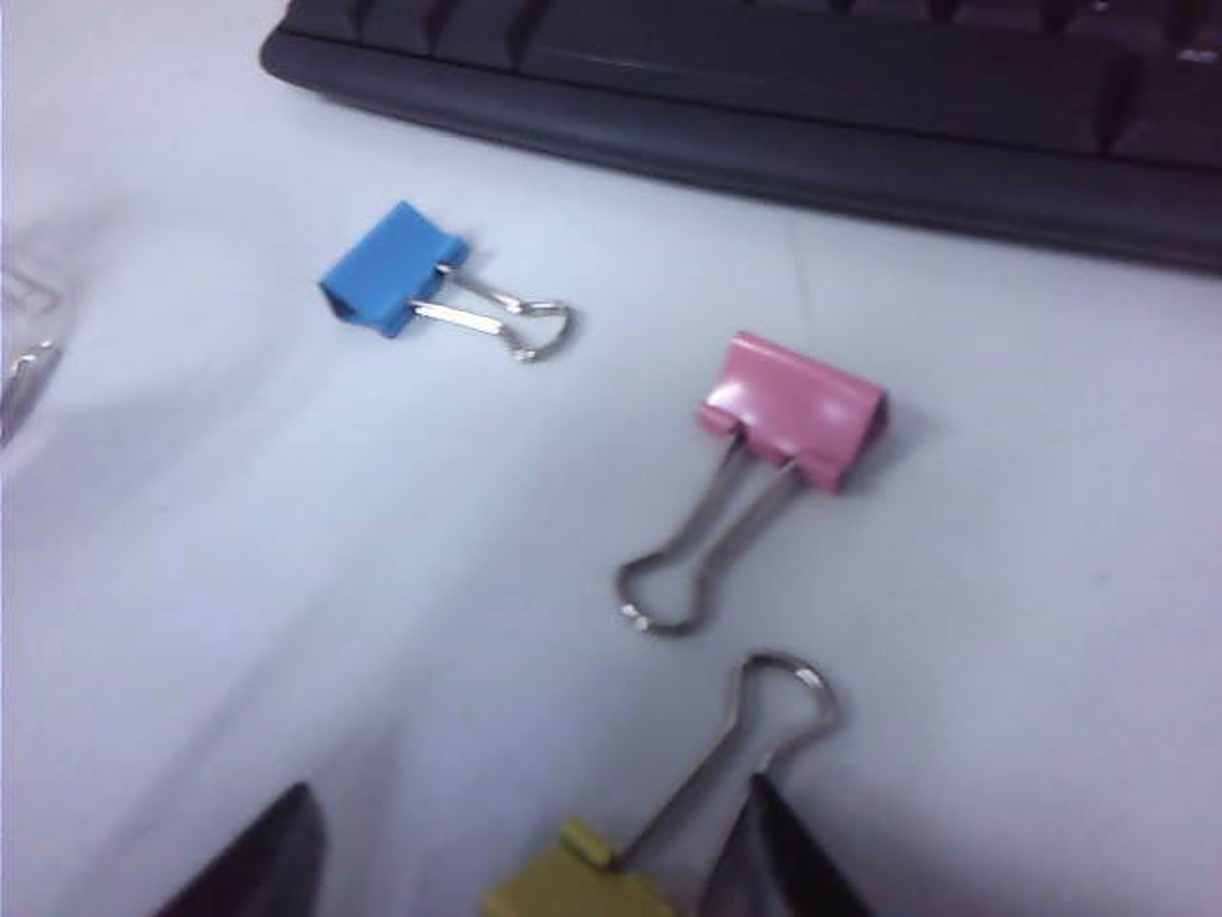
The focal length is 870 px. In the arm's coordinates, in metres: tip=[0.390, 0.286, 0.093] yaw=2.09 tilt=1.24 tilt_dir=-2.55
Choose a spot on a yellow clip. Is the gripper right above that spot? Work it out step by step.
Yellow clip: at (569, 879)
Going straight down, the gripper lands at: (574, 837)
Gap right in the picture ≈ 0.000 m
Gap up in the picture ≈ -0.006 m
Picture right, in the arm's axes = (cos(yaw), sin(yaw)) = (cos(2.09), sin(2.09)) = (-0.496, 0.868)
Picture up, in the arm's axes = (-sin(yaw), cos(yaw)) = (-0.868, -0.496)
Move = gap right × picture right + gap up × picture up = 0.000 × (-0.496, 0.868) + (-0.006) × (-0.868, -0.496) = (0.005, 0.003) m
Goal = tip + move = (0.390, 0.286) + (0.005, 0.003) = (0.395, 0.289) m
Length of the move = √(0.005² + 0.003²) = 0.006 m
Lined up (within 0.02 m)? 0.006 < 0.02, so yes
